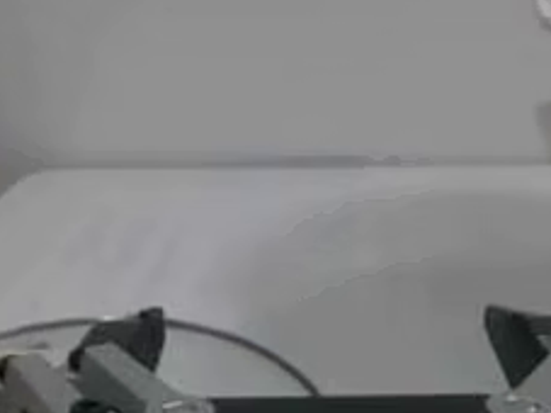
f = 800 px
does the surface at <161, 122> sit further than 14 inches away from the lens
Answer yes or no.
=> yes
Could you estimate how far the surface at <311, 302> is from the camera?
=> approx. 20.1 inches
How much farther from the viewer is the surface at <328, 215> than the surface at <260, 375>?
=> approx. 7.8 inches
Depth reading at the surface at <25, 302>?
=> approx. 20.8 inches
